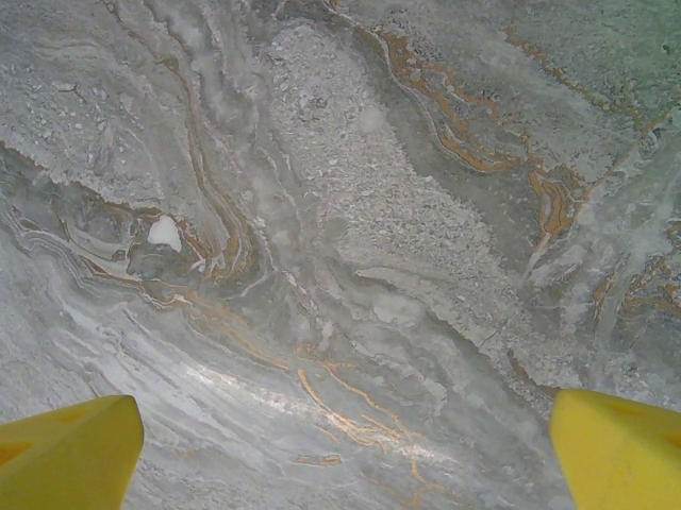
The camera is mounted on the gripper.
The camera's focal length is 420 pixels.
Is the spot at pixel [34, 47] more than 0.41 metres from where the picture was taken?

No.

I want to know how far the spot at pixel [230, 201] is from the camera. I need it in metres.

0.219 metres.

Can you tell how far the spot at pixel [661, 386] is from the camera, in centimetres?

17.9 centimetres.

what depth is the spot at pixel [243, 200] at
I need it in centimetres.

21.7 centimetres.

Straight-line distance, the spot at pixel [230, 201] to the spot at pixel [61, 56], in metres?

0.134 metres.

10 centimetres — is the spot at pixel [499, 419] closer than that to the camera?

No.

